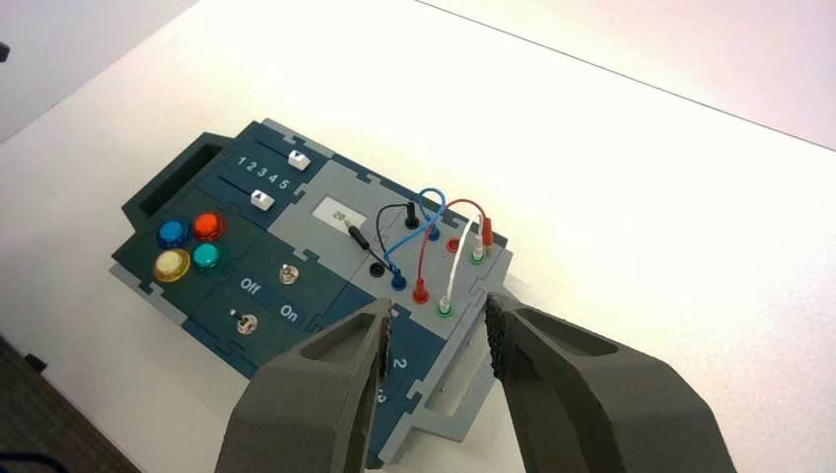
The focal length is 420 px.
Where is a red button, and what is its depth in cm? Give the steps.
Pixel: (206, 225)
Opposite edges: (193, 226), (225, 226)
Apparent size = 225 - 193 = 32 px
True size ≈ 2.8 cm
Depth = focal length * true size / apparent size = 420 * 2.8 / 32 = 36.8 cm
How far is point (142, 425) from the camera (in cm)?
39.7
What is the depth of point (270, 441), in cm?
6.8
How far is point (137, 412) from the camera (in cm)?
40.3
